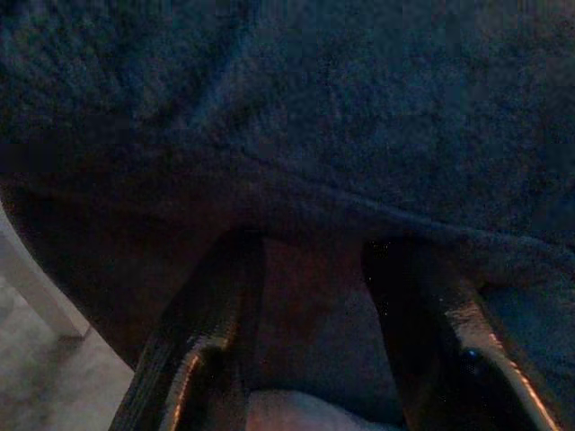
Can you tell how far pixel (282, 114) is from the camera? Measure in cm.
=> 7.0 cm
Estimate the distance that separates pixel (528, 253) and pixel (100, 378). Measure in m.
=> 0.646 m
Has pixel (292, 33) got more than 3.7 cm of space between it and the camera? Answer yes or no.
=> yes
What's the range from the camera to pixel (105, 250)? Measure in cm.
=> 12.5 cm
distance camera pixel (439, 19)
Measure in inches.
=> 2.7 in
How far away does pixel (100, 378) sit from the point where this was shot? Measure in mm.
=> 569 mm
